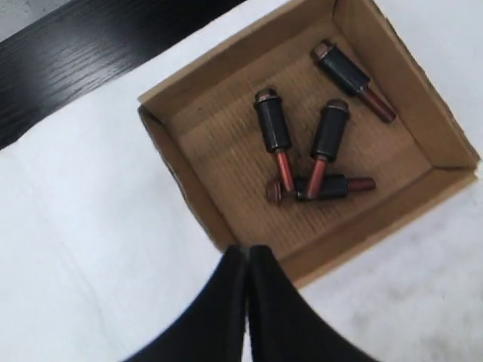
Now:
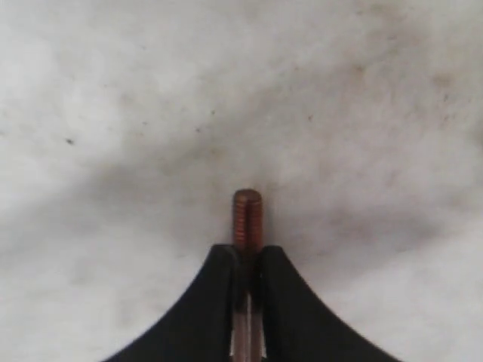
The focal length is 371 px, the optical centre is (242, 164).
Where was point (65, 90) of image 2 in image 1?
out of view
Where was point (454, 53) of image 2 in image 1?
out of view
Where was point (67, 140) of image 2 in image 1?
out of view
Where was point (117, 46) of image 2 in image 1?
out of view
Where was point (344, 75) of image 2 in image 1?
out of view
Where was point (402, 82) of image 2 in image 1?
out of view
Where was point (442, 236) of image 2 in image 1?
out of view
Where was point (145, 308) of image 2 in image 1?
out of view
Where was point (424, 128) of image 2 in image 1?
out of view
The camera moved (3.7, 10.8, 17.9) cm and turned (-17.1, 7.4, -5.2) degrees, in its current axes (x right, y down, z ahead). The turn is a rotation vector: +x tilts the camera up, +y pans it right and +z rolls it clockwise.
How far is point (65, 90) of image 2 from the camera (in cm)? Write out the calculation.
Match in image 1: out of view, so can't triangulate
Estimated depth ~ 11.3 cm
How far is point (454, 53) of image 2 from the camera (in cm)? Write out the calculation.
Match in image 1: out of view, so can't triangulate
Estimated depth ~ 12.4 cm
